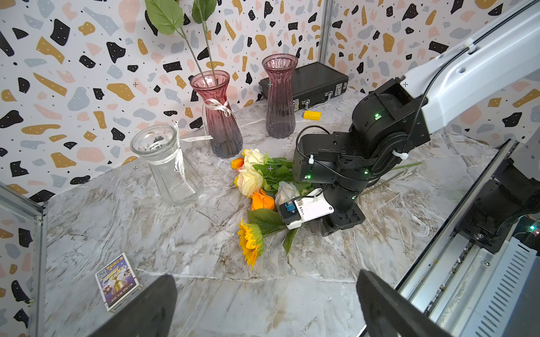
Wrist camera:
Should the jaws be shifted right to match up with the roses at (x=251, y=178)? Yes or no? no
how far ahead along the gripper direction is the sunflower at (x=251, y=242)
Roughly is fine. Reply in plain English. Roughly 20 cm.
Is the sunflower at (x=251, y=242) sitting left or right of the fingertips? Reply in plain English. Left!
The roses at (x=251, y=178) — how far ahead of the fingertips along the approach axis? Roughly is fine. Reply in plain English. 33 cm along the approach axis.
